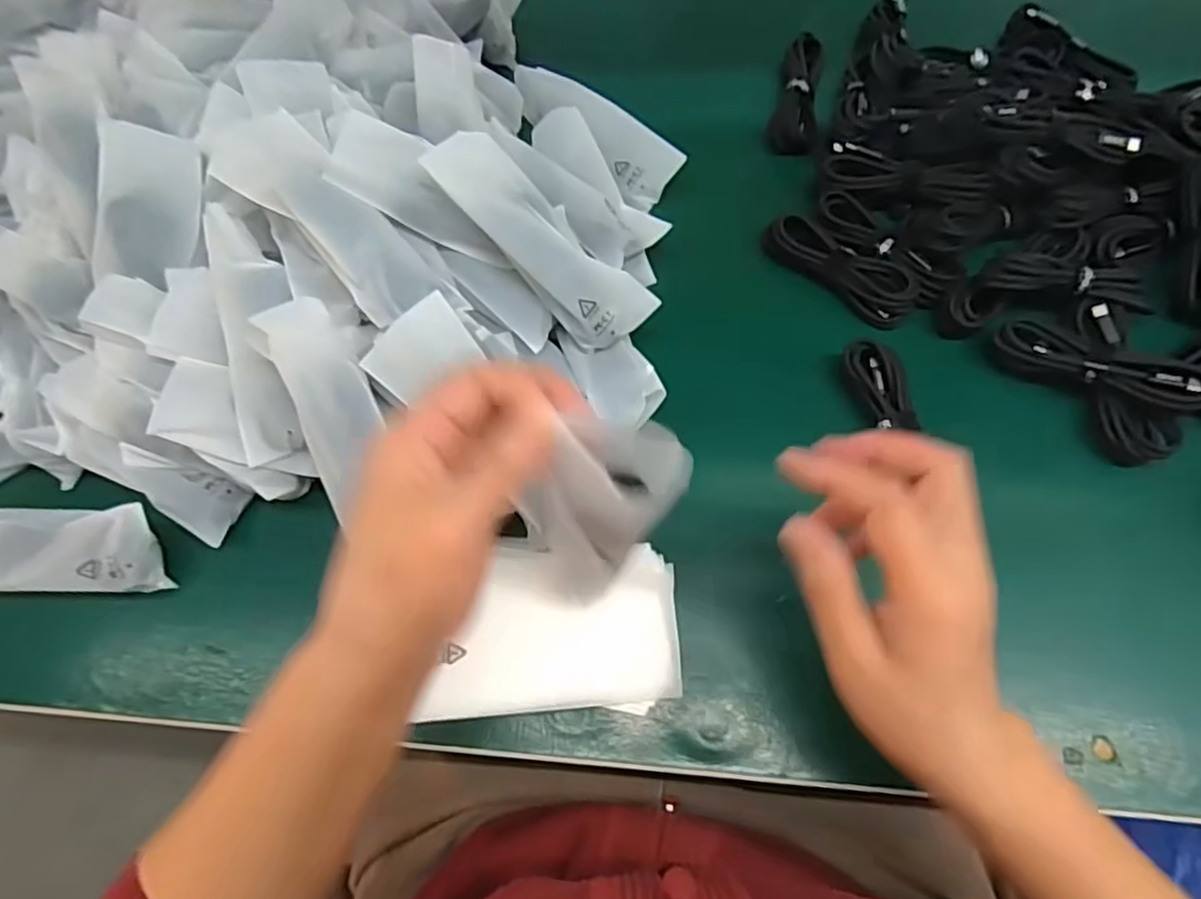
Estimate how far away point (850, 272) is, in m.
0.444
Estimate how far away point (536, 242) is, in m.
0.391
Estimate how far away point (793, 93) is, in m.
0.509
